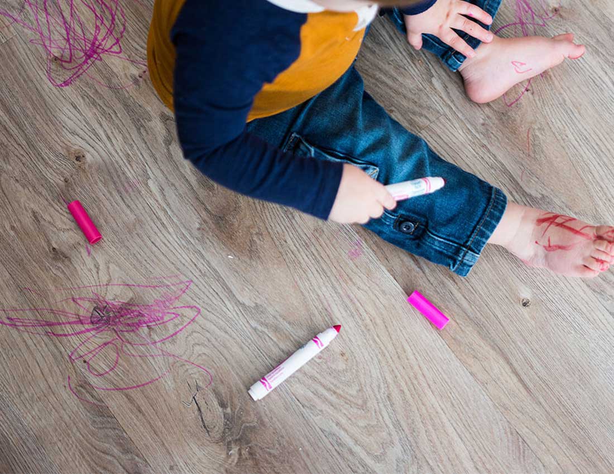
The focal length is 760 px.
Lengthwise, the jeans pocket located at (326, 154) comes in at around 0.097 metres.
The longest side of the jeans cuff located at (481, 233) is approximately 0.096 metres.
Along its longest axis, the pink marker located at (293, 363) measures 0.118 metres.
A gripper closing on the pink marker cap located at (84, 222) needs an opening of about 0.015 metres.
